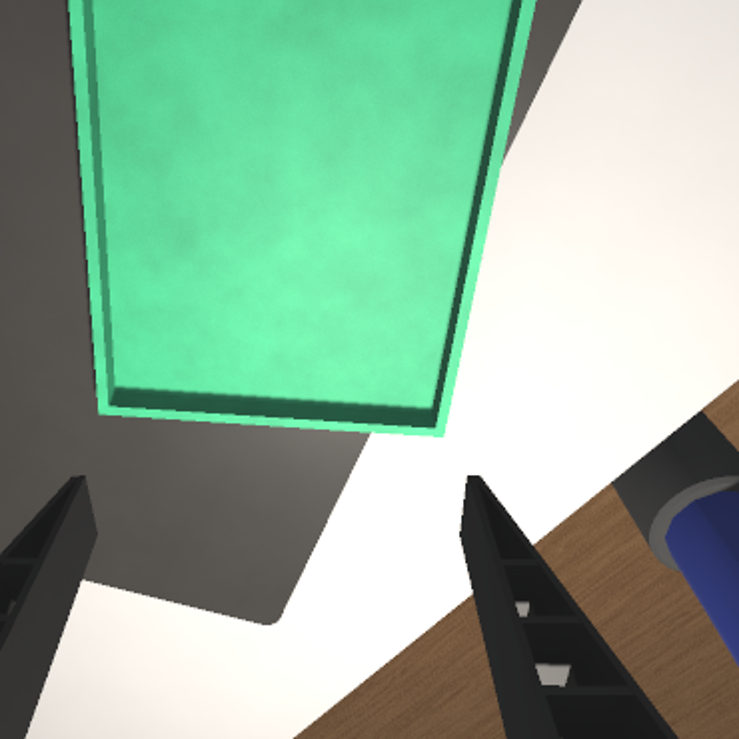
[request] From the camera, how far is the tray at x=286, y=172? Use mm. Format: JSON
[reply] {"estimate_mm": 381}
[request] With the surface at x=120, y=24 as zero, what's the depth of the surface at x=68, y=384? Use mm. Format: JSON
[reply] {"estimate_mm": 103}
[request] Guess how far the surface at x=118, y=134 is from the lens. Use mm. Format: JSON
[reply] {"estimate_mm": 362}
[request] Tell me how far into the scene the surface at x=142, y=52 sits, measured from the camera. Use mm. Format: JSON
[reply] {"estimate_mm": 344}
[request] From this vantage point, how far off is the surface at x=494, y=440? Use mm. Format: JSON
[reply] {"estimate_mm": 487}
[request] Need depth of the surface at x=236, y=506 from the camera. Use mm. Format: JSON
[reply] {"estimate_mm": 499}
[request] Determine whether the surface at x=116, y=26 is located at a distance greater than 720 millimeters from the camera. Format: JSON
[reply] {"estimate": false}
